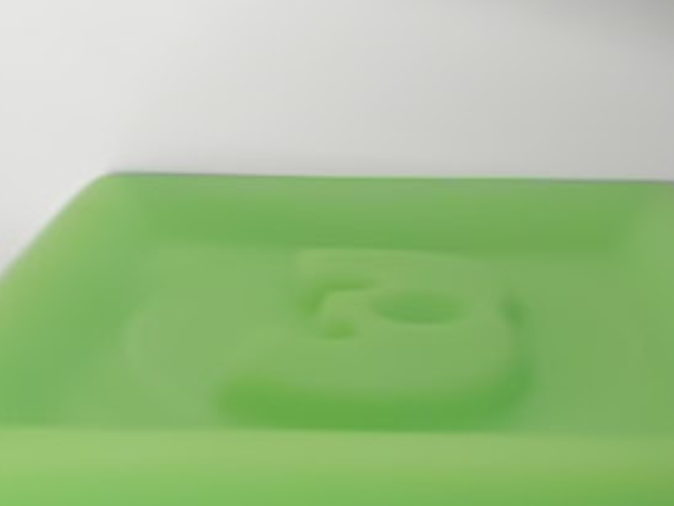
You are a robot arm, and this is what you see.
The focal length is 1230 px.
Query: How much distance separates the camera from the spot at pixel (628, 213)?
a: 0.05 metres
b: 0.11 metres
Result: b: 0.11 metres
Query: The spot at pixel (272, 314) is how far from the camera?
a: 0.02 metres
b: 0.09 metres
c: 0.04 metres
Result: b: 0.09 metres
Query: quick check: the spot at pixel (316, 475) or the spot at pixel (504, 64) closer to cam?
a: the spot at pixel (504, 64)
b: the spot at pixel (316, 475)
Result: b: the spot at pixel (316, 475)
Query: How far does the spot at pixel (609, 289) lie from the point of view of this shot?
a: 0.18 metres
b: 0.35 metres
c: 0.10 metres
d: 0.66 metres
Result: c: 0.10 metres
Query: If you stretched a string from the spot at pixel (609, 289) straight to the spot at pixel (272, 314), how long would it be? A rough figure will do.
Result: 0.03 metres
